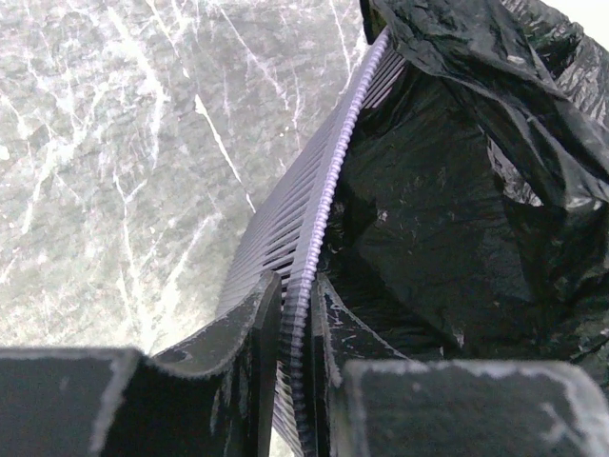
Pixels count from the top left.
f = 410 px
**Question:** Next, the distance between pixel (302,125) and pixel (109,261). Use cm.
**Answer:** 25.0

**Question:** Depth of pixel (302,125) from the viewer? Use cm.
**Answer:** 47.5

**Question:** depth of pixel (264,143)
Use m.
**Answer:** 0.452

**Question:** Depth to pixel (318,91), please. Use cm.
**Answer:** 49.0

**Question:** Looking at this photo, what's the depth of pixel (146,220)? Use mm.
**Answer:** 391

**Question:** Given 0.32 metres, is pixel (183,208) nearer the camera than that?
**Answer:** no

